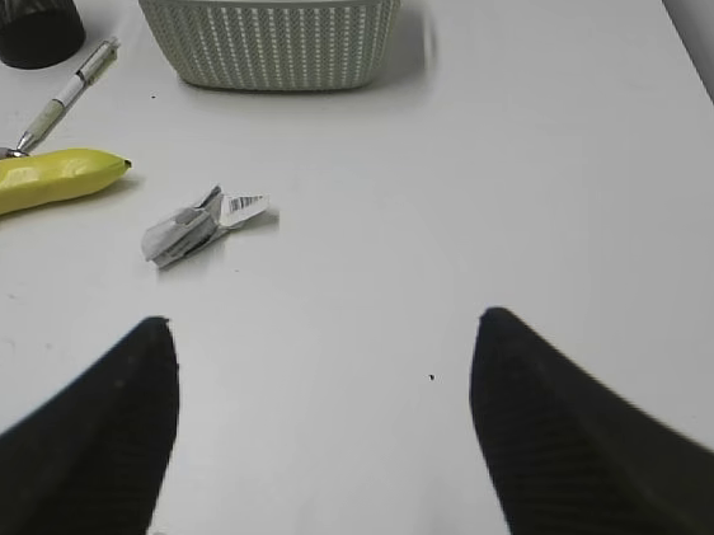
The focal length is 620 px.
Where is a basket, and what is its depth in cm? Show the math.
Pixel: (268, 22)
Edges: (146, 19), (395, 19)
Span in the image = 395 - 146 = 249 px
Actual span ≈ 18.6 cm
Depth = focal length * actual span / span in the image = 620 * 18.6 / 249 = 46.3 cm
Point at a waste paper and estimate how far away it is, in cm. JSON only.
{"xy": [191, 230], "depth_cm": 39.8}
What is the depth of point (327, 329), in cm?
37.6
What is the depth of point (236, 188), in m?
0.452
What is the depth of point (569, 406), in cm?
8.4
